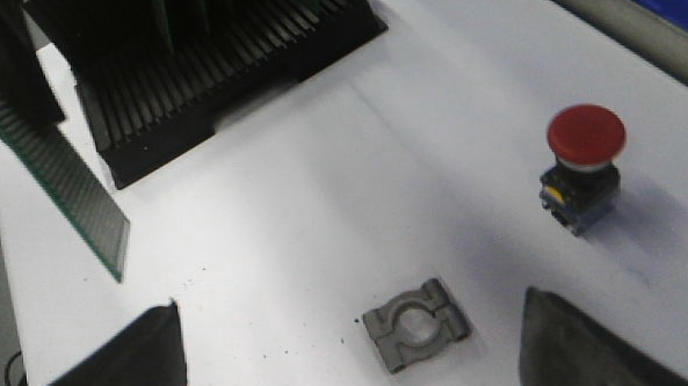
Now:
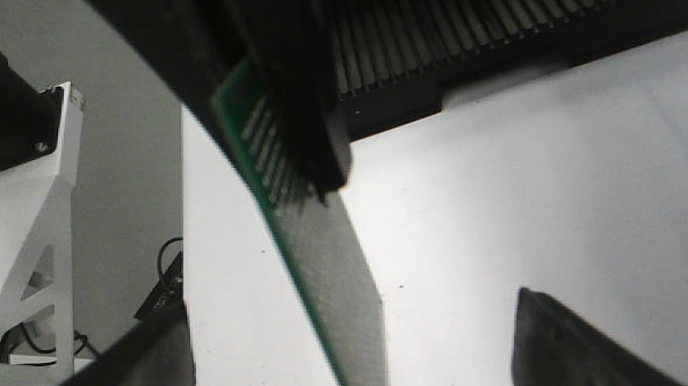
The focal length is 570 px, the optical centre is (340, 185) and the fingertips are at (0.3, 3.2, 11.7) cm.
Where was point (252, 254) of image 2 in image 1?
[75, 283]
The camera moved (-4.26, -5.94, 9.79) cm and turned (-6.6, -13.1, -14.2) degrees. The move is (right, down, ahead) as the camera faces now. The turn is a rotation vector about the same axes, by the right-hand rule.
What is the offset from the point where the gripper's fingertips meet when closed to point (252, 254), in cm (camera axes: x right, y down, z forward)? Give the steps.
In image 1: (75, 283)
Lens distortion: small
Corrected for the turn = (75, 283) rotated by (6.6, 13.1, 14.2) degrees = (214, 165)
Shift in y = 165 - 254 = -89 px
Pixels from centre = 165 - 185 = -20 px
Depth = (focal length × move down - pixels from centre × move ahead) / shift = (570 × (-5.94) - (-20) × 9.79) / (-89) = (-3385.8 - (-195.8)) / (-89) = -3190 / (-89) = 35.8 cm
Right of the camera = (x - centre x) × depth / focal length = (252 - 340) × 35.8 / 570 = -5.5 cm
Down from the camera = (y - centre y) × depth / focal length = (254 - 185) × 35.8 / 570 = 4.3 cm
From the fingertips = (right, down, depth) - fingertips = (-5.5, 4.3, 35.8) - (0.3, 3.2, 11.7) = (-5.8, 1.1, 24.1) cm
Between the fingers? no
